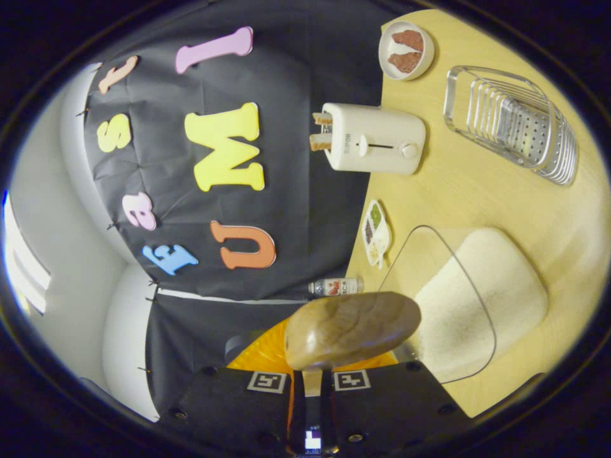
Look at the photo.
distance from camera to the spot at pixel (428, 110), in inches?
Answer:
10.4
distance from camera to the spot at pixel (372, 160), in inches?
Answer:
12.6
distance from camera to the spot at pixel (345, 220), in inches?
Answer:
31.5
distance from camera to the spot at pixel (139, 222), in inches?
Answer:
33.0
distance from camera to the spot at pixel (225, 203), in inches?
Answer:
31.1
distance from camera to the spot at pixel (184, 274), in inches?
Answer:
41.0
